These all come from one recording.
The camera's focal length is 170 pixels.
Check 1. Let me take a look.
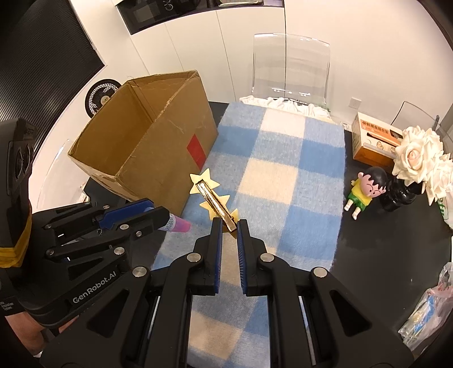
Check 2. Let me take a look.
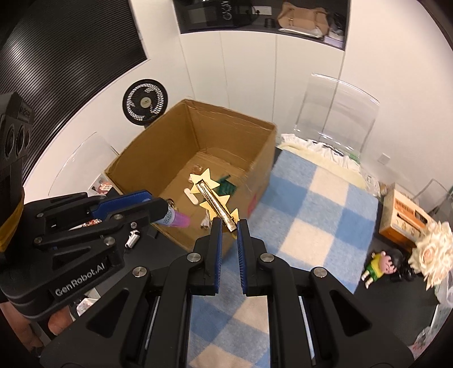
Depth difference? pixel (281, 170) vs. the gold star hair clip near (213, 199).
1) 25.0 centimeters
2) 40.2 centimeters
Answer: 2
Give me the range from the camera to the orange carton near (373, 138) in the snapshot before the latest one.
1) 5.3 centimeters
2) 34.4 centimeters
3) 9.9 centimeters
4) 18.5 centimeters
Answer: 2
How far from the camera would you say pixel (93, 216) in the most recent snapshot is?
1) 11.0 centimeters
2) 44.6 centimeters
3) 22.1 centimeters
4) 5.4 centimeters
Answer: 1
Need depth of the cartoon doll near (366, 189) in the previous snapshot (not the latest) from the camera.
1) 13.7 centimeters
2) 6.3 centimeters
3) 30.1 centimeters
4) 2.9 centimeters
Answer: 3
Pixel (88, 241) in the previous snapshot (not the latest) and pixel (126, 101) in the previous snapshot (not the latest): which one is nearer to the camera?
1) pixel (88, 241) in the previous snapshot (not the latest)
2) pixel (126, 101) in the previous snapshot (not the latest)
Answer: 1
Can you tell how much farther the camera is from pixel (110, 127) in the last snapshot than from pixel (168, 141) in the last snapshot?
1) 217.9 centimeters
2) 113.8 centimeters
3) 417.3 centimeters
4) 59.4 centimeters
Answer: 4
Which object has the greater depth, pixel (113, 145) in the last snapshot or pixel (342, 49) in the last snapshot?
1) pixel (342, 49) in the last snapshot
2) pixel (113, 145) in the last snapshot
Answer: 2
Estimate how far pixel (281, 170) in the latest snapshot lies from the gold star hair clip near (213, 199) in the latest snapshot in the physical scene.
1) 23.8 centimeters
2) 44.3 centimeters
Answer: 2
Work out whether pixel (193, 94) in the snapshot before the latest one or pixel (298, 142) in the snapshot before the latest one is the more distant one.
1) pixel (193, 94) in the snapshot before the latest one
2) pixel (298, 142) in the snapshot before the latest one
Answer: 2
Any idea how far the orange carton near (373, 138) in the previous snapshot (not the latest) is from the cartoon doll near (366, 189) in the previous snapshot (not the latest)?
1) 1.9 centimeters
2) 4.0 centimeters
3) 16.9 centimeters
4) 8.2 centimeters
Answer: 3
